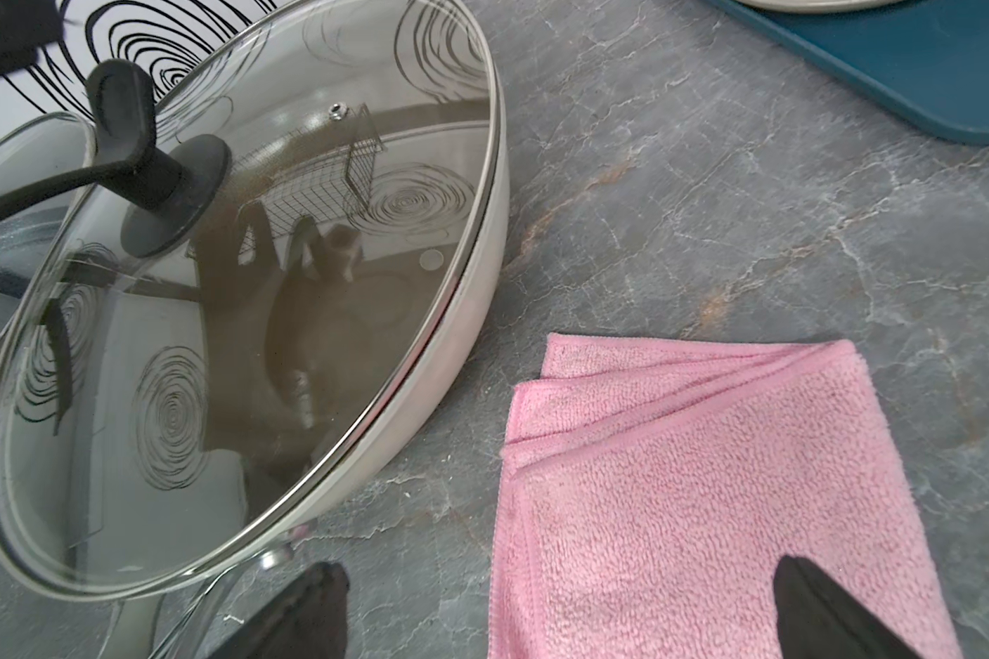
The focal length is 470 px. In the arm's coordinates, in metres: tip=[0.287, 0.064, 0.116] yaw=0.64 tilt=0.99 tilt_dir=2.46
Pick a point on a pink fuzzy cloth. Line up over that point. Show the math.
Pink fuzzy cloth: pixel (668, 514)
Where the gripper would land: (655, 584)
Offset right in the image ≈ 0.007 m
Offset up in the image ≈ 0.023 m
Image right, in the arm's axes = (cos(yaw), sin(yaw)) = (cos(0.64), sin(0.64)) = (0.802, 0.597)
Image up, in the arm's axes = (-sin(yaw), cos(yaw)) = (-0.597, 0.802)
Move = offset right × image right + offset up × image up = 0.007 × (0.802, 0.597) + 0.023 × (-0.597, 0.802) = (-0.008, 0.023) m
New position = tip + move = (0.287, 0.064) + (-0.008, 0.023) = (0.279, 0.087) m
Distance to move = √((-0.008)² + 0.023²) = 0.024 m
Lined up before moving (within 0.02 m)? 0.024 ≥ 0.02, so no
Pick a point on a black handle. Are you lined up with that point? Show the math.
Black handle: pixel (126, 121)
Where the gripper would land: (655, 584)
Offset right in the image ≈ -0.179 m
Offset up in the image ≈ 0.155 m
Image right, in the arm's axes = (cos(yaw), sin(yaw)) = (cos(0.64), sin(0.64)) = (0.802, 0.597)
Image up, in the arm's axes = (-sin(yaw), cos(yaw)) = (-0.597, 0.802)
Move = offset right × image right + offset up × image up = -0.179 × (0.802, 0.597) + 0.155 × (-0.597, 0.802) = (-0.236, 0.017) m
New position = tip + move = (0.287, 0.064) + (-0.236, 0.017) = (0.051, 0.081) m
Distance to move = √((-0.236)² + 0.017²) = 0.237 m
Lined up (within 0.02 m)? 0.237 ≥ 0.02, so no
